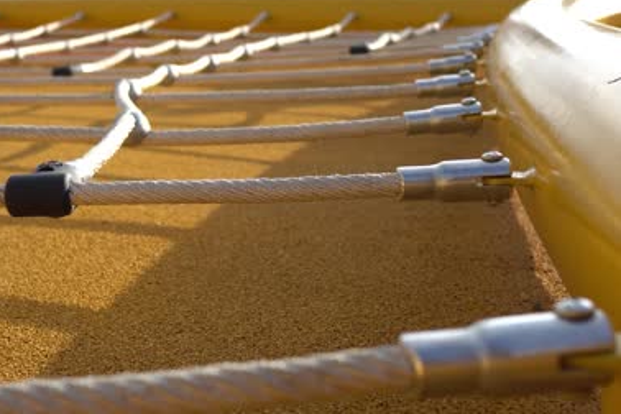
Looking at the black rubber clamp at <40, 193>, how wide is it?
A) 0.072 m
B) 0.035 m
=> B)
So which is further, the black rubber clamp at <40, 193> or the cable end fitting at <513, 352>?
A) the cable end fitting
B) the black rubber clamp
=> B)
What's your best estimate of how long the cable end fitting at <513, 352> is?
A) 0.118 m
B) 0.059 m
C) 0.084 m
D) 0.167 m
=> C)
